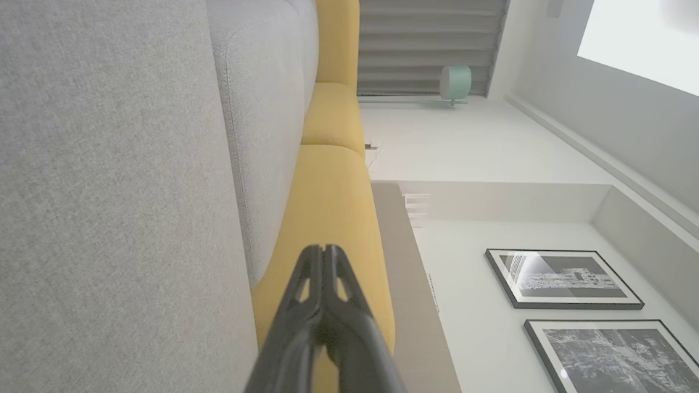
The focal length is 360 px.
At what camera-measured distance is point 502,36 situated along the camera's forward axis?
3.662 metres

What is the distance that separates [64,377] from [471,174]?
2306 mm

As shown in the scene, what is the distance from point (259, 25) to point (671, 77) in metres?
2.450

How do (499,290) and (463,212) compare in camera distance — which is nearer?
(499,290)

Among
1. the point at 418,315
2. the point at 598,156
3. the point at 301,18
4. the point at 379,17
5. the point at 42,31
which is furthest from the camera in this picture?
the point at 379,17

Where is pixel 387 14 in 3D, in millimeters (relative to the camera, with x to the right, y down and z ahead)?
(357, -1734, 3552)

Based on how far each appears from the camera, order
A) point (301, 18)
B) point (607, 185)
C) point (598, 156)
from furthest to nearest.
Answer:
1. point (598, 156)
2. point (607, 185)
3. point (301, 18)

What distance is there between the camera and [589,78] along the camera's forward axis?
285.8 centimetres

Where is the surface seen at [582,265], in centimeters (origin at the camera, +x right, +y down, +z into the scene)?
(123.5, 36.6, 193.2)

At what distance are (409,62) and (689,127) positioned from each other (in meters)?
2.364

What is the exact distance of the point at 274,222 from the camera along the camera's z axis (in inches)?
33.74

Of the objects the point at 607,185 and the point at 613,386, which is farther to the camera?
the point at 607,185

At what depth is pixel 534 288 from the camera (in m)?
1.753

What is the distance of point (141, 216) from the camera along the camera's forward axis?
0.708ft

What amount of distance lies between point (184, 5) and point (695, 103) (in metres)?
2.667

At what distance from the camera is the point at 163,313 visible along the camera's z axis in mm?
240

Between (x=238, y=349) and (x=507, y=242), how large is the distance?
201.4 centimetres

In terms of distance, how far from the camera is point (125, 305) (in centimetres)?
19.7

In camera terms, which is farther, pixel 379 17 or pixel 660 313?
pixel 379 17

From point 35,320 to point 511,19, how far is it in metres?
4.223

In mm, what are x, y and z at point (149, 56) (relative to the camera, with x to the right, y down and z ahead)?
(-134, -95, 234)

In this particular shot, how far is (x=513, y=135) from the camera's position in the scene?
9.608ft

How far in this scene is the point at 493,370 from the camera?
53.23 inches
